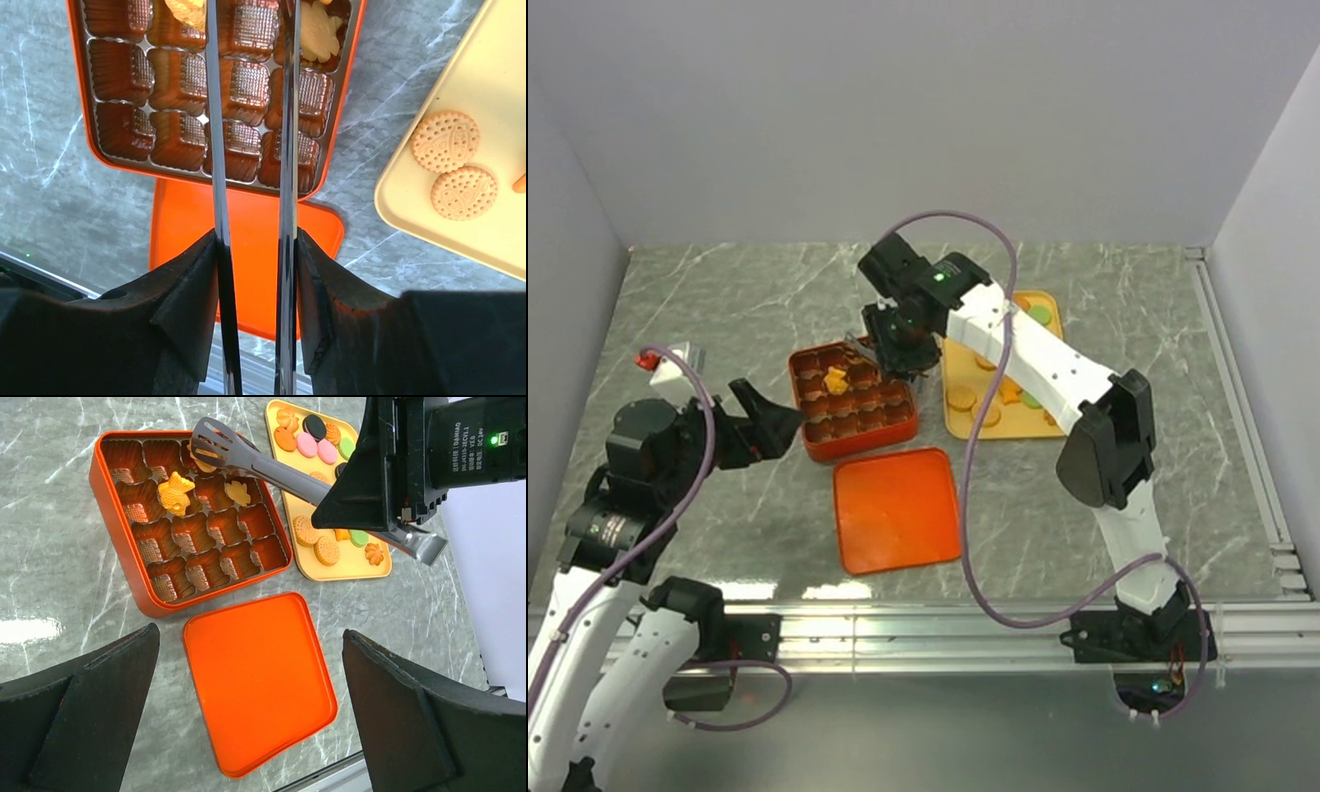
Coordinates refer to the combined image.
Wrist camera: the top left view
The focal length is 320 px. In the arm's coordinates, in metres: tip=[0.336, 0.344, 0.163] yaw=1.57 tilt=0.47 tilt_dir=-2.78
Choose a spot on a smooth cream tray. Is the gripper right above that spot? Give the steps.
Smooth cream tray: pixel (493, 98)
Going straight down, the gripper lands at: (294, 146)
Offset right in the image ~ 0.145 m
Offset up in the image ~ 0.044 m
Image right, in the arm's axes = (cos(yaw), sin(yaw)) = (cos(1.57), sin(1.57)) = (0.001, 1.000)
Image up, in the arm's axes = (-sin(yaw), cos(yaw)) = (-1.000, 0.001)
Move = offset right * image right + offset up * image up = 0.145 * (0.001, 1.000) + 0.044 * (-1.000, 0.001) = (-0.044, 0.145) m
Target = tip + move = (0.336, 0.344) + (-0.044, 0.145) = (0.292, 0.489) m
Distance to move = sqrt((-0.044)**2 + 0.145**2) = 0.152 m
Lined up (within 0.02 m)? 0.152 >= 0.02, so no
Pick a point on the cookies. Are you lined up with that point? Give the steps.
Cookies: pixel (444, 141)
Going straight down, the gripper lands at: (294, 146)
Offset right in the image ~ 0.115 m
Offset up in the image ~ 0.013 m
Image right, in the arm's axes = (cos(yaw), sin(yaw)) = (cos(1.57), sin(1.57)) = (0.001, 1.000)
Image up, in the arm's axes = (-sin(yaw), cos(yaw)) = (-1.000, 0.001)
Move = offset right * image right + offset up * image up = 0.115 * (0.001, 1.000) + 0.013 * (-1.000, 0.001) = (-0.013, 0.115) m
Target = tip + move = (0.336, 0.344) + (-0.013, 0.115) = (0.323, 0.459) m
Distance to move = sqrt((-0.013)**2 + 0.115**2) = 0.116 m
Lined up (within 0.02 m)? 0.116 >= 0.02, so no
